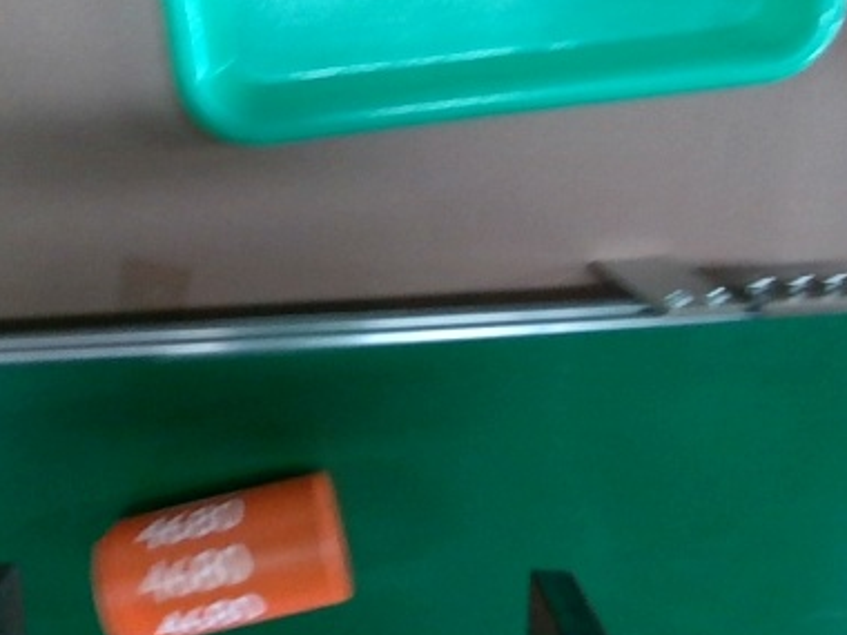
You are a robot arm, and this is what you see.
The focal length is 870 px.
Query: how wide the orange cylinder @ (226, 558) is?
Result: 46 mm
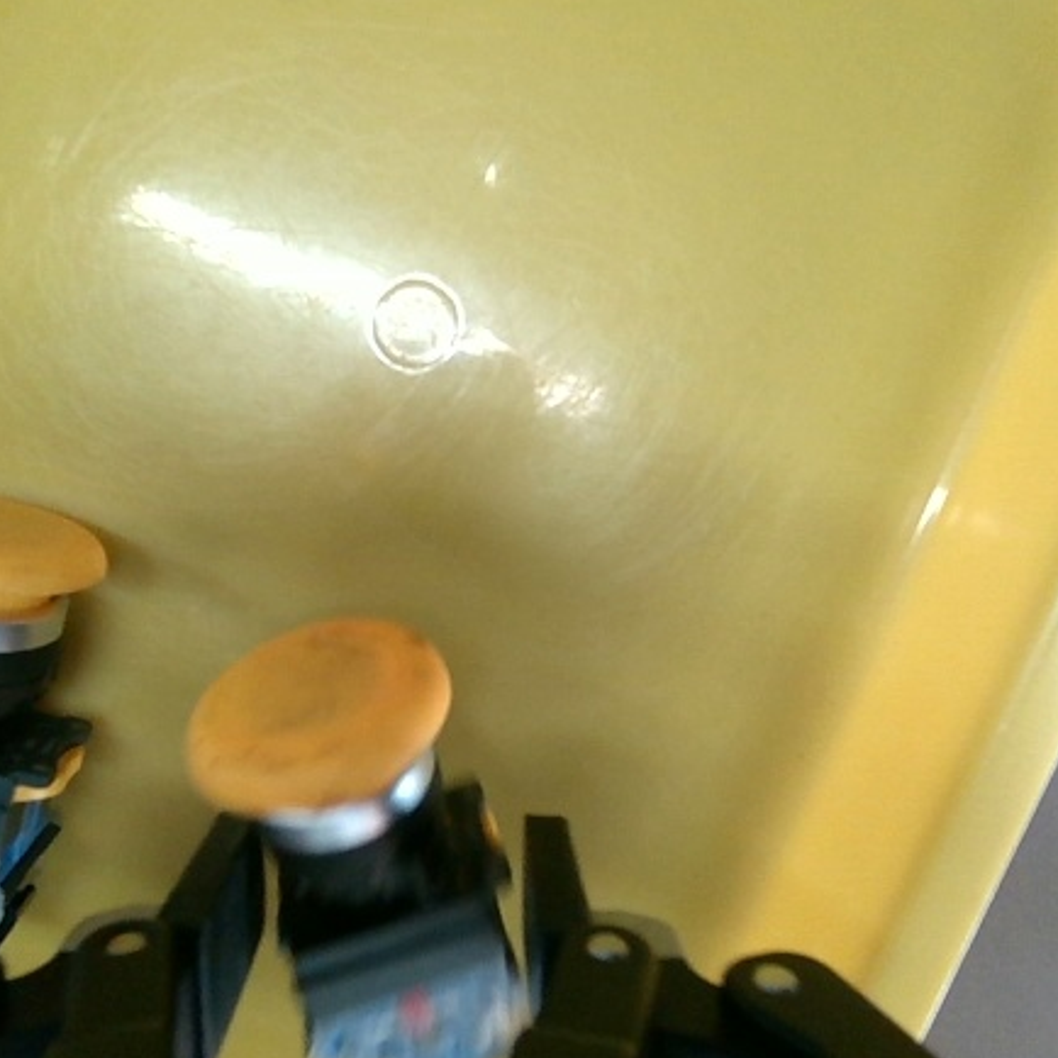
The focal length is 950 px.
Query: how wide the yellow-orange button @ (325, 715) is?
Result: 40 mm
